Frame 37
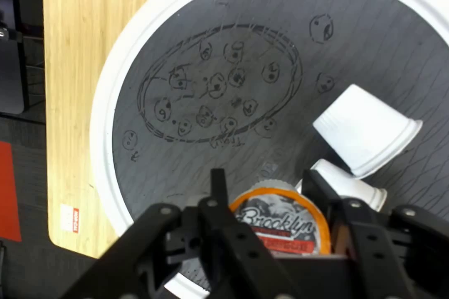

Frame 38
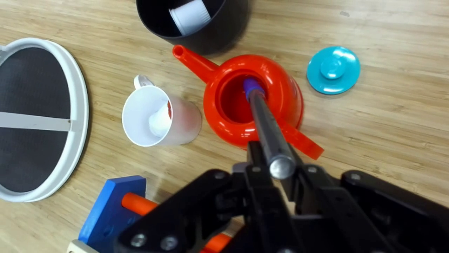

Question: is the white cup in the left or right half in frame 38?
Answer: left

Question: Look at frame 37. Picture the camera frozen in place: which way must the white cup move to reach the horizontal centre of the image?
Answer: left

